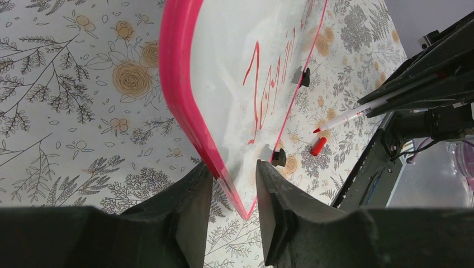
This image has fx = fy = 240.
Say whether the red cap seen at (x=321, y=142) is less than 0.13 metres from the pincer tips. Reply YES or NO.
NO

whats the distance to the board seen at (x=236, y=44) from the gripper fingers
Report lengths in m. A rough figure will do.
0.08 metres in a straight line.

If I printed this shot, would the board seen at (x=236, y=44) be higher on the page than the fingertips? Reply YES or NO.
YES.

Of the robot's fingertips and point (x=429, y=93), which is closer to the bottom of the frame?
The robot's fingertips are closer to the bottom edge than point (x=429, y=93).

